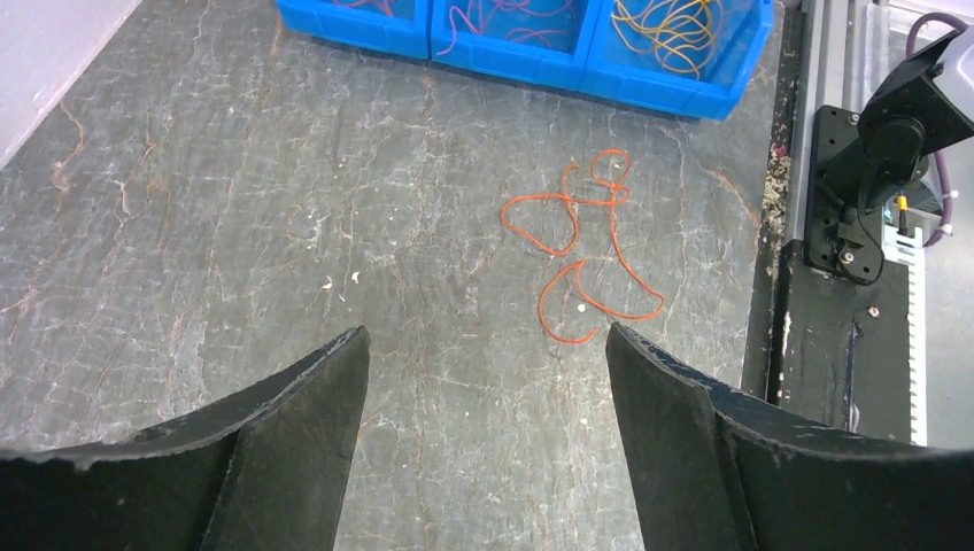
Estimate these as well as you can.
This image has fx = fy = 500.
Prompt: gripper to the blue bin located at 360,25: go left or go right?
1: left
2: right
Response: 1: left

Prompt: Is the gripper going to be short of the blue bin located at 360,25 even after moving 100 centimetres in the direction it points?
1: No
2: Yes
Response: 1: No

